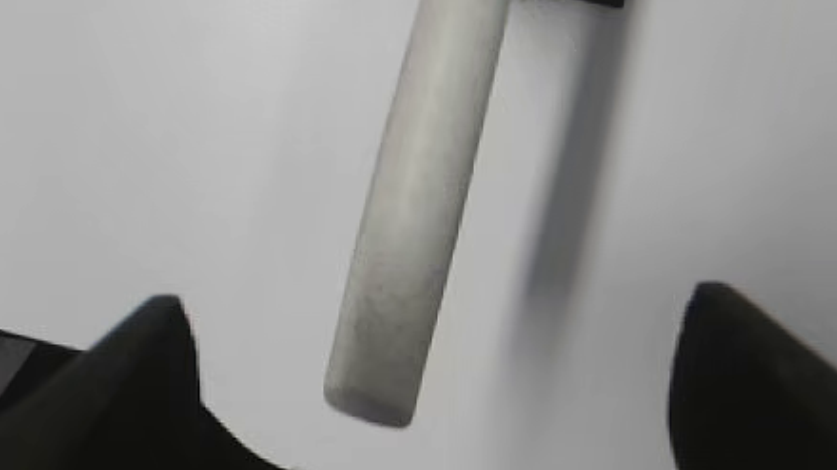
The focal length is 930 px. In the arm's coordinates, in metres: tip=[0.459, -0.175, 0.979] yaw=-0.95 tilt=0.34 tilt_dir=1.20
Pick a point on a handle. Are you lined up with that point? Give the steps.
Handle: at (432, 132)
Where the gripper would land: (536, 157)
Gap right in the picture ≈ -0.011 m
Gap up in the picture ≈ 0.025 m
Picture right, in the arm's axes = (cos(yaw), sin(yaw)) = (cos(-0.95), sin(-0.95)) = (0.582, -0.813)
Picture up, in the arm's axes = (-sin(yaw), cos(yaw)) = (0.813, 0.582)
Move = gap right × picture right + gap up × picture up = -0.011 × (0.582, -0.813) + 0.025 × (0.813, 0.582) = (0.014, 0.023) m
New position = tip + move = (0.459, -0.175) + (0.014, 0.023) = (0.473, -0.152) m
Length of the move = √(0.014² + 0.023²) = 0.027 m
Lined up (within 0.02 m)? 0.027 ≥ 0.02, so no
